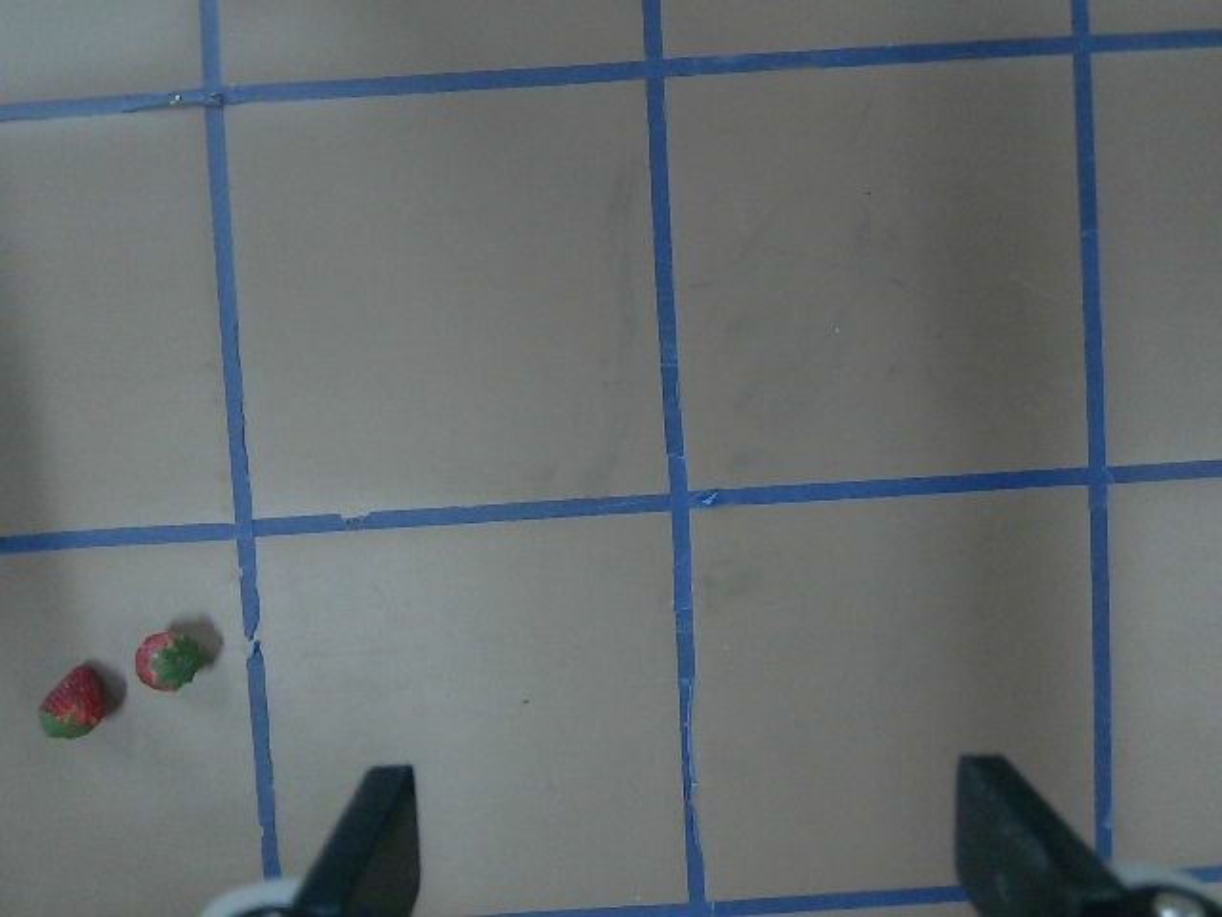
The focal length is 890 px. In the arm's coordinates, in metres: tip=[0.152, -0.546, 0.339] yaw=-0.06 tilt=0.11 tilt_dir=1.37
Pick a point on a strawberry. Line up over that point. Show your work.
Strawberry: at (73, 707)
Going straight down, the gripper lands at: (634, 568)
Gap right in the image: about -0.304 m
Gap up in the image: about -0.064 m
Image right, in the arm's axes = (cos(yaw), sin(yaw)) = (cos(-0.06), sin(-0.06)) = (0.998, -0.060)
Image up, in the arm's axes = (-sin(yaw), cos(yaw)) = (0.060, 0.998)
Move = gap right * image right + gap up * image up = -0.304 * (0.998, -0.060) + (-0.064) * (0.060, 0.998) = (-0.307, -0.046) m
New position = tip + move = (0.152, -0.546) + (-0.307, -0.046) = (-0.155, -0.592) m
Length of the move = sqrt((-0.307)^2 + (-0.046)^2) = 0.310 m
Lined up already (within 0.02 m)? 0.310 >= 0.02, so no
